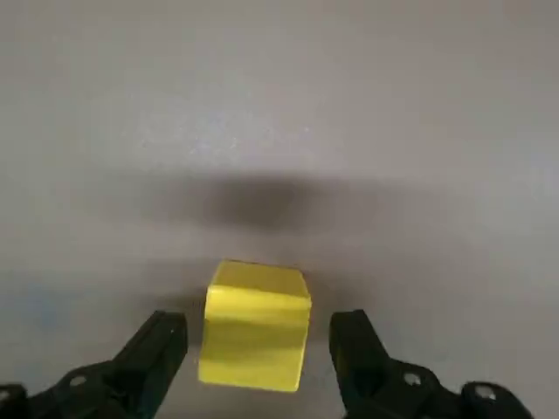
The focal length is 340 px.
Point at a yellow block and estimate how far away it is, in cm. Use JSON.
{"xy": [257, 306], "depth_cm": 15.7}
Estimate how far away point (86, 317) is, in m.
0.20
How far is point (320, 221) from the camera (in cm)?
20.3
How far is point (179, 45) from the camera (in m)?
0.19
